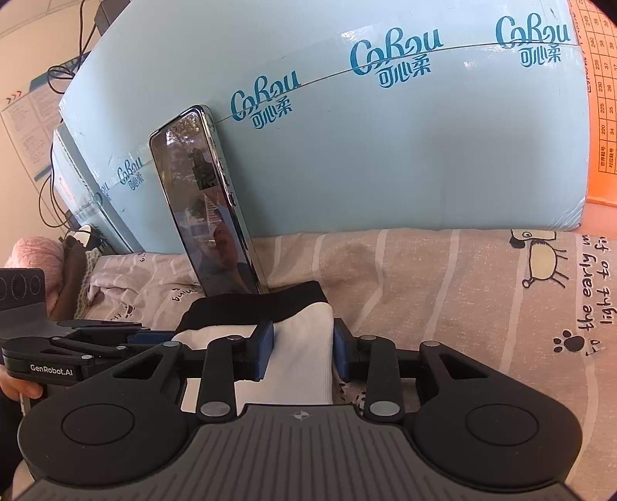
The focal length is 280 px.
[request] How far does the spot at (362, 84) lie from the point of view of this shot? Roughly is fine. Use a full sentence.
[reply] The camera sees the spot at (362, 84) at a depth of 14 centimetres.
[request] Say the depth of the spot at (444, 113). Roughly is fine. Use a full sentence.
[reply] Measured from the camera, the spot at (444, 113) is 14 centimetres away.
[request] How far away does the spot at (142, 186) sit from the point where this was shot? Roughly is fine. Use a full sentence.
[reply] From the viewpoint of this photo, the spot at (142, 186) is 26 centimetres away.
